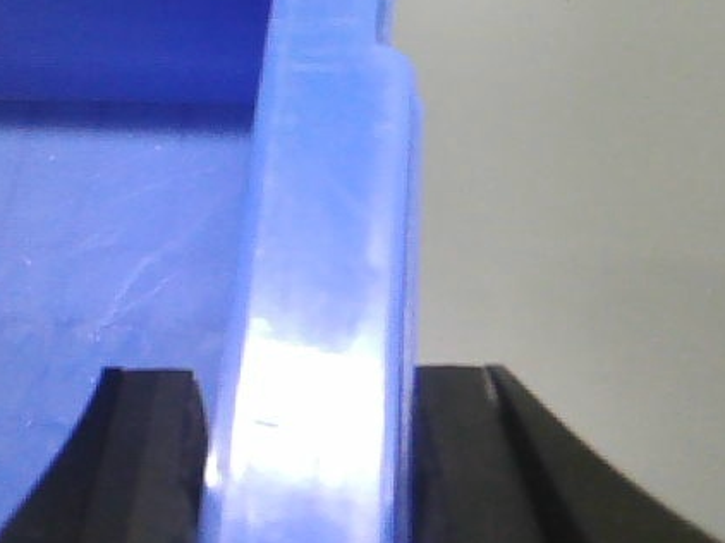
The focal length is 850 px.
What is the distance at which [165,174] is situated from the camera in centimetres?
30.4

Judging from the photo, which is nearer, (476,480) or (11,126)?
(476,480)

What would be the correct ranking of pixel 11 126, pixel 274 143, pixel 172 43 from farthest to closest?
pixel 11 126, pixel 172 43, pixel 274 143

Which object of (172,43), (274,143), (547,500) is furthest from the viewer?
(172,43)

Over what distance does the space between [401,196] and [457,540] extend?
0.04 metres

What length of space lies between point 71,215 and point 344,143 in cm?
20.4

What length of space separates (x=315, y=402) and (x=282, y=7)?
5.7 centimetres

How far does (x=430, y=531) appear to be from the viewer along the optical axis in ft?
0.31

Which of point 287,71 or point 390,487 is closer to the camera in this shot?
point 390,487

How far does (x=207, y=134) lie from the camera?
310mm

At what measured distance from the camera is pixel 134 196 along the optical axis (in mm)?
300

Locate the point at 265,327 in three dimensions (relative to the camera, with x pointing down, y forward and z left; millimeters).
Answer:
(7, 103, 12)

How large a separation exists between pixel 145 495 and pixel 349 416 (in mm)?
24

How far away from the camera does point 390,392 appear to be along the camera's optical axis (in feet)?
0.33

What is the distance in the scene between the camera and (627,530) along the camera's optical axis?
0.08 meters

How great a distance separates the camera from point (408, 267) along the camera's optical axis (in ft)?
0.35

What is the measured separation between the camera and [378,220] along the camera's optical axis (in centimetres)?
10.8

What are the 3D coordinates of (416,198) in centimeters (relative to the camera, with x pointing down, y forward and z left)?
(-1.0, 11.9, -0.8)

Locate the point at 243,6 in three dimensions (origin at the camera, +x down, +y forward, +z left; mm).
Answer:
(-82, 255, 37)

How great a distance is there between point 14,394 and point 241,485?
20.9cm

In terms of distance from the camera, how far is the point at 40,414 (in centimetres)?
27.1

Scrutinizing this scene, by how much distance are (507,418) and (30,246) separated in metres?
0.23
